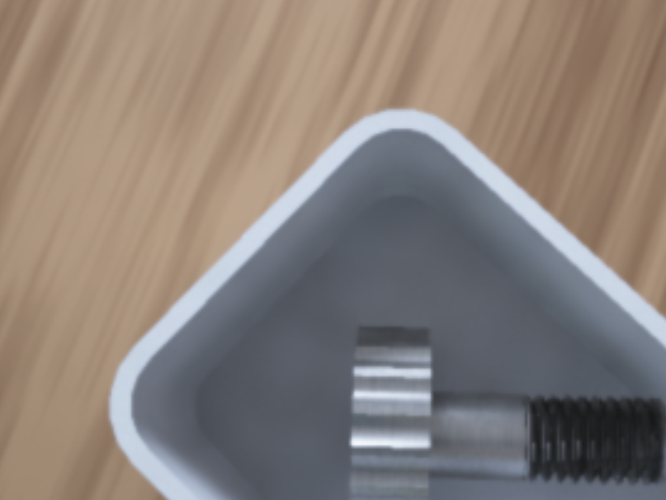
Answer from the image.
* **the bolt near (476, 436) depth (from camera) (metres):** 0.221
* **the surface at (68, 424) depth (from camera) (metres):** 0.264
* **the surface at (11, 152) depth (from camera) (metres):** 0.276
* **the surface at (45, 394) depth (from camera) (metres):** 0.265
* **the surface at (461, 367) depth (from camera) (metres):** 0.257
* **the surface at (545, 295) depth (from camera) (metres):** 0.241
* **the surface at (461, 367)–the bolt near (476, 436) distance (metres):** 0.037
